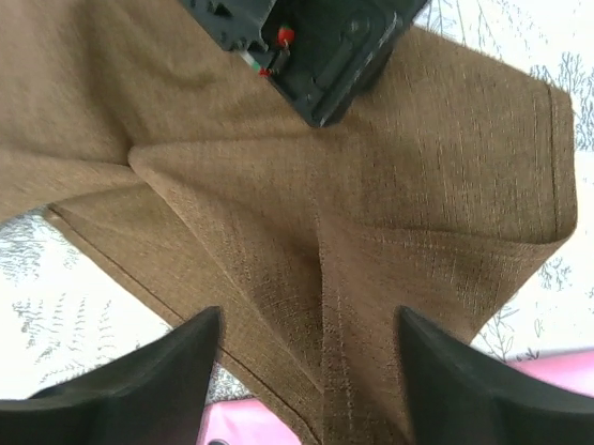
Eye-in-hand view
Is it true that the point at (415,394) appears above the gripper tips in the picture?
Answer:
no
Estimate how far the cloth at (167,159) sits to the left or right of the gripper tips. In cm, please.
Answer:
left: 8.1 centimetres
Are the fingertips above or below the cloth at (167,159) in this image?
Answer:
below
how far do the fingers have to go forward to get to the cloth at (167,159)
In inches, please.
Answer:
4.6 inches
